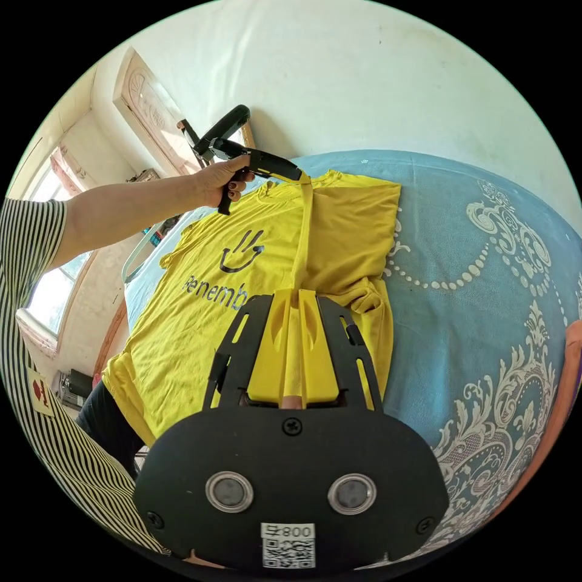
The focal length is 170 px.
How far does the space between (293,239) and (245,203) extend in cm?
38.4

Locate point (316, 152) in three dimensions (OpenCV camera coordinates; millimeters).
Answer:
(116, -718, 671)

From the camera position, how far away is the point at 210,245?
51.8 cm

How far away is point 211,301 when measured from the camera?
14.60 inches

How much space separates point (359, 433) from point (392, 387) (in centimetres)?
16.9

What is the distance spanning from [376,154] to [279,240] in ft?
1.756

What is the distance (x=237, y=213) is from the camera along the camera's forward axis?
0.571 m

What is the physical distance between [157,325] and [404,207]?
0.738 metres

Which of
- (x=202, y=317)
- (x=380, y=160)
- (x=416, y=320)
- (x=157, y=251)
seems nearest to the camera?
(x=416, y=320)

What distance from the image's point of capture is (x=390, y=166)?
396 millimetres

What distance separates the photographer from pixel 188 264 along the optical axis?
1.723ft

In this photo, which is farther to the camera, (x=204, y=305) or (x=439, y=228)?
(x=204, y=305)

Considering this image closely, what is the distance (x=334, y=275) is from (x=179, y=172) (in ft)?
8.528

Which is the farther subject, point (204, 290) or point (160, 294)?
point (160, 294)

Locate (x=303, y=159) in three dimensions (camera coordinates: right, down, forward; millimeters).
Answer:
(47, -661, 668)

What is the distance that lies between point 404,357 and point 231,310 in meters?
0.307

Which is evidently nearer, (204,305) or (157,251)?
(204,305)

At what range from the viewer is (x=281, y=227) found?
0.403 meters

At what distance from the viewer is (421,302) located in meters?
0.202

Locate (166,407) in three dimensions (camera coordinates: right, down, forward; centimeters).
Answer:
(-27.6, 24.2, 25.6)

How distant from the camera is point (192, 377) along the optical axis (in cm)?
27.7

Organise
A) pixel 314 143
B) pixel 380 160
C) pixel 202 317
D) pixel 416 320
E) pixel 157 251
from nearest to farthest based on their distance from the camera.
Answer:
pixel 416 320
pixel 202 317
pixel 380 160
pixel 314 143
pixel 157 251

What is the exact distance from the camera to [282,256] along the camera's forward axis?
1.119ft
